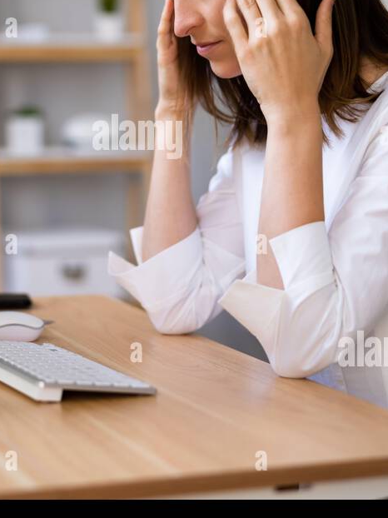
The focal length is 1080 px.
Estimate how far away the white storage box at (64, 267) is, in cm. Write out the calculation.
Opposite edges: (3, 255), (123, 254)
Actual size ≈ 34.7 cm
Size in pixels = sqrt((123 - 3)^2 + (255 - 254)^2) = 120 px
Depth = focal length * actual size / size in pixels = 1080 * 34.7 / 120 = 312.3 cm
